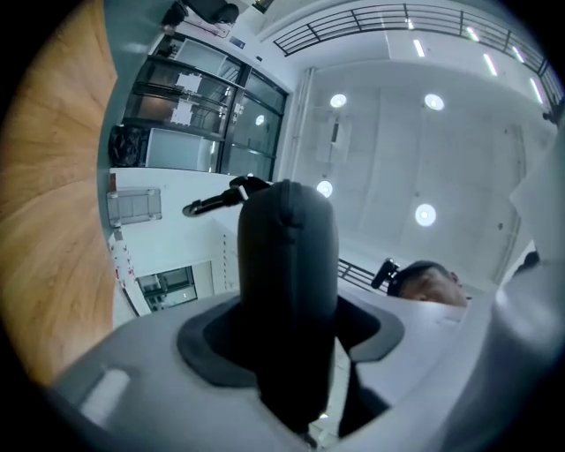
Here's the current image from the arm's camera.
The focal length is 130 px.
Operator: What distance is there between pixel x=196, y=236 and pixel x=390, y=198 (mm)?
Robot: Close to 4913 mm.
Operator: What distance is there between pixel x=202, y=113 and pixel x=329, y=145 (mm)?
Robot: Close to 3482 mm.
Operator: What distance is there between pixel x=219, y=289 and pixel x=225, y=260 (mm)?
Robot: Close to 1097 mm.
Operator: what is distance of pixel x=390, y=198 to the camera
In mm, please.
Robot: Roughly 2965 mm.
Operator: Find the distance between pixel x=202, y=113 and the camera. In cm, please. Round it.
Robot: About 217 cm.
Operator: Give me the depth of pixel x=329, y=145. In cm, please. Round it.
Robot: Approximately 359 cm.
